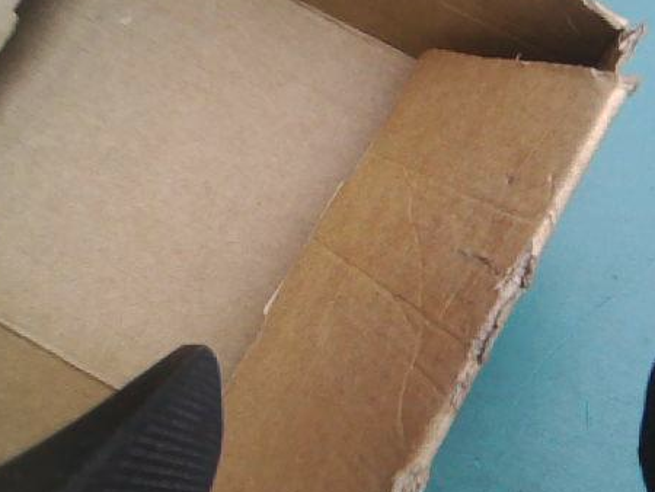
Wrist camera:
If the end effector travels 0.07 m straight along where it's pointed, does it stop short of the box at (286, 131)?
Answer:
yes
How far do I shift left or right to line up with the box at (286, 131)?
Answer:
Maybe 0.058 m left.
